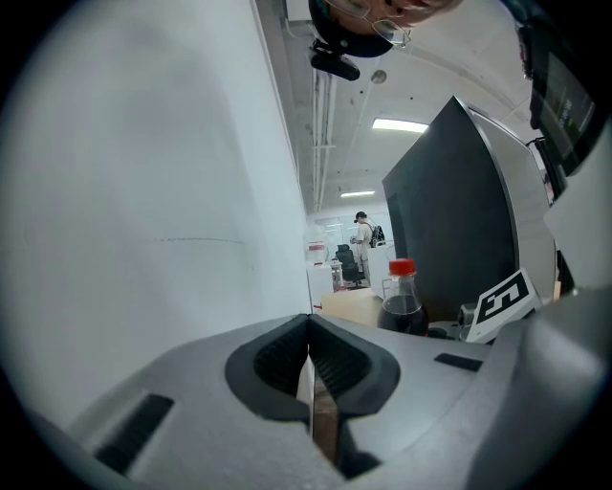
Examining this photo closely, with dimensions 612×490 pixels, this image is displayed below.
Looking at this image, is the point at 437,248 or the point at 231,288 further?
the point at 437,248

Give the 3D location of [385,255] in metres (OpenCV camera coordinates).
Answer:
(0.351, 0.041, 0.590)

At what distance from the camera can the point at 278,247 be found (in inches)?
21.41

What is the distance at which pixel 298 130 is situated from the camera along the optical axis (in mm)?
2205

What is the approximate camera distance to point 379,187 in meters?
4.374

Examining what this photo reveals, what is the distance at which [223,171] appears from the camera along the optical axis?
20.8 cm

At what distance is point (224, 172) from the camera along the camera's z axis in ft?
0.695

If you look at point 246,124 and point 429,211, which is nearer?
point 429,211

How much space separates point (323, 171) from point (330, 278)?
2.411 meters

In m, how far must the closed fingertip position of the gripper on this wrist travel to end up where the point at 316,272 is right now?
1.644

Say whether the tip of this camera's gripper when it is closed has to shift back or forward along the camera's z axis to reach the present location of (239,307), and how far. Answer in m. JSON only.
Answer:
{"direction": "forward", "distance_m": 0.105}

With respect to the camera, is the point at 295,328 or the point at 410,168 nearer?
the point at 295,328

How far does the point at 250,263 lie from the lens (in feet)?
0.927

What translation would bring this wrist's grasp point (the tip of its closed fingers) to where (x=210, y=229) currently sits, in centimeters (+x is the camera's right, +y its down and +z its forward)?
(-13.6, -7.6, 6.3)

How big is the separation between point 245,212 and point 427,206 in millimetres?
393

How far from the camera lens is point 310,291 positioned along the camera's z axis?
1.730 m

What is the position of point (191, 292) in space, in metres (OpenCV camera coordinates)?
(-0.121, 0.049, 0.126)

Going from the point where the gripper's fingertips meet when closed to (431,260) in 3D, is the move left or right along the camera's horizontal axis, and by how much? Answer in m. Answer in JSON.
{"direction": "right", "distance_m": 0.268}

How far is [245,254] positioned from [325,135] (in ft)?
8.066

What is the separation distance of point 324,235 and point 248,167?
153.8 centimetres

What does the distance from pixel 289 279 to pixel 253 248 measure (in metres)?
0.379

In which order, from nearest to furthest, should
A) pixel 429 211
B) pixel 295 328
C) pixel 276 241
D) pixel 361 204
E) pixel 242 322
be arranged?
pixel 295 328 < pixel 242 322 < pixel 429 211 < pixel 276 241 < pixel 361 204

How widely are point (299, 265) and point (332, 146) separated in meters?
2.145

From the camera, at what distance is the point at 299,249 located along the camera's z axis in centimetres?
132.3

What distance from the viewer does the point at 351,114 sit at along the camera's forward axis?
6.708 ft

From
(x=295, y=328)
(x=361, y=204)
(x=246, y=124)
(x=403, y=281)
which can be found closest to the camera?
(x=295, y=328)

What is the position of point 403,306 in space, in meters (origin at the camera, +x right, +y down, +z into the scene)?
(0.107, 0.068, 0.136)
